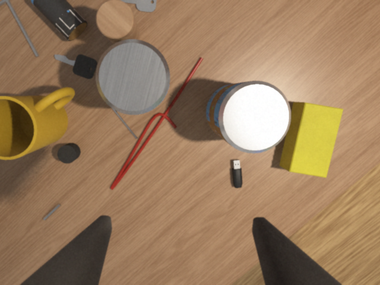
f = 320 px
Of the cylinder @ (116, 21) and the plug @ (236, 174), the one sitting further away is the plug.
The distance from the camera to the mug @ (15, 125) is 39 cm.
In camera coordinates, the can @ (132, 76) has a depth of 31 cm.
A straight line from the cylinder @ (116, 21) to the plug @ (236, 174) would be 24 cm long.
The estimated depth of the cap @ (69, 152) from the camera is 40 cm.
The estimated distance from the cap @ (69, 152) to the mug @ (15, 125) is 8 cm.
